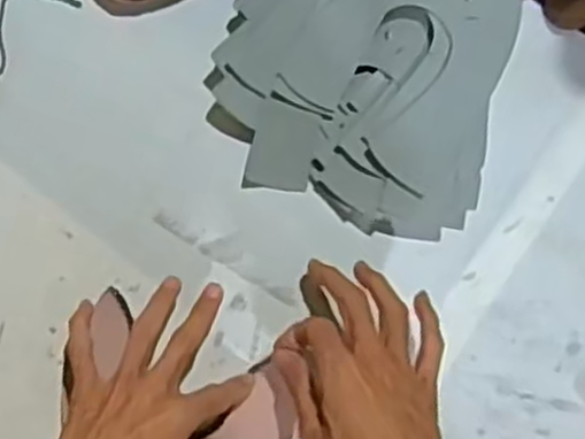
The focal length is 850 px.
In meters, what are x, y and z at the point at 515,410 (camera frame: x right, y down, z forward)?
(0.154, 0.133, 0.660)

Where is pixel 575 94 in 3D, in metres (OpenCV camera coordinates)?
(0.217, -0.100, 0.700)

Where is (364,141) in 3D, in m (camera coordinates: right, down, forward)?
(0.051, -0.058, 0.632)

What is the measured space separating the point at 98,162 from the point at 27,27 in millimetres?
130

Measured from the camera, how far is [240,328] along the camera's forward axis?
0.64 meters

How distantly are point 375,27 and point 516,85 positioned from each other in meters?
0.14

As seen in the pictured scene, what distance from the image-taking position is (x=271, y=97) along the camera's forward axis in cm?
63.4

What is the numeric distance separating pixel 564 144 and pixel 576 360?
0.16 metres

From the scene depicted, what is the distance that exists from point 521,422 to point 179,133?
32.1 cm

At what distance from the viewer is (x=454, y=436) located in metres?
0.65

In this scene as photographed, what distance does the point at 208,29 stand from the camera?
26.23 inches

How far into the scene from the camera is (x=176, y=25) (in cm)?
66.1

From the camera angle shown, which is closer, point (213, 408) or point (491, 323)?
point (213, 408)

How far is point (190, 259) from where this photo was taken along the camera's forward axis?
2.098 feet

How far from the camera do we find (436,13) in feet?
2.00

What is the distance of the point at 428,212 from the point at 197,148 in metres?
0.18

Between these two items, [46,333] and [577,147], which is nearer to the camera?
[46,333]

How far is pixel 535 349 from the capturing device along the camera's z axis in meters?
0.67

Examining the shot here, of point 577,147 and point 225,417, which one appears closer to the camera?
point 225,417

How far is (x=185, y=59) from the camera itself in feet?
2.17

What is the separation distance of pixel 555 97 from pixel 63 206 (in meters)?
0.39
